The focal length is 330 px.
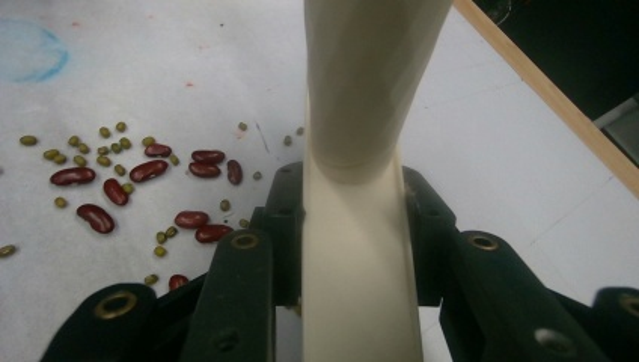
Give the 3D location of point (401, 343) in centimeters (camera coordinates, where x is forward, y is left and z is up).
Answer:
(7.0, -1.8, -3.5)

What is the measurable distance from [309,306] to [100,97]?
162 mm

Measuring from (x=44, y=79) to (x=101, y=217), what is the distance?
0.282ft

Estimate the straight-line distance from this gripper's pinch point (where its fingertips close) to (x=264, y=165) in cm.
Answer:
7.9

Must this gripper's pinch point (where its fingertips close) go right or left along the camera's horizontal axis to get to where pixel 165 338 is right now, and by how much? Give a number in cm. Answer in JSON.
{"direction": "left", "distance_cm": 3.8}

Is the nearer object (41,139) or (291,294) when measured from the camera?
(291,294)

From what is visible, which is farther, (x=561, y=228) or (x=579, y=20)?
(x=579, y=20)

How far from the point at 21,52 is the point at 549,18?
73.89 inches

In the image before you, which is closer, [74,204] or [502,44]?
[74,204]

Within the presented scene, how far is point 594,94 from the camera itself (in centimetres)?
133.3

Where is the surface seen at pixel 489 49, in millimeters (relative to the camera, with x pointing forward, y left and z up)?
(341, -178, 138)

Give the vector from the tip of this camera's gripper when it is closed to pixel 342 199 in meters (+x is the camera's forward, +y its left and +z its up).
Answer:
(-0.022, 0.002, 0.001)

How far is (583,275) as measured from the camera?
0.22 m

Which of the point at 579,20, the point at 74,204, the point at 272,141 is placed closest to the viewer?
the point at 74,204

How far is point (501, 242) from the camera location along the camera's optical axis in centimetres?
7.2

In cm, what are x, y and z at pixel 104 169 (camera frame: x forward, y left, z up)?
(15.0, 9.9, 0.5)

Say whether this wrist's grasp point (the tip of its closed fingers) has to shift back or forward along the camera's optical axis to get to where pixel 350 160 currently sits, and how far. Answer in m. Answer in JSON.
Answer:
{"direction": "back", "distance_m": 0.019}

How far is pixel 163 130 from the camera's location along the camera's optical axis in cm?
17.0

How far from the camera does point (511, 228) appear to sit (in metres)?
0.22

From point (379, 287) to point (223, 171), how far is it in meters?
0.12

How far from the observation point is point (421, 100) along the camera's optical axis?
0.26 m

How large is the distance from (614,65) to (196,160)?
1.70 meters

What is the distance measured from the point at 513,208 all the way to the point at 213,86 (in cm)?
21.6

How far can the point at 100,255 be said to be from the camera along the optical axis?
0.433ft

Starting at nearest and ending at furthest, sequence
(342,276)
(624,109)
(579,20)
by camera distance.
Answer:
(342,276), (624,109), (579,20)

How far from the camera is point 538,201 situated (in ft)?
0.79

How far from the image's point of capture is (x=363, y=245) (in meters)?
0.08
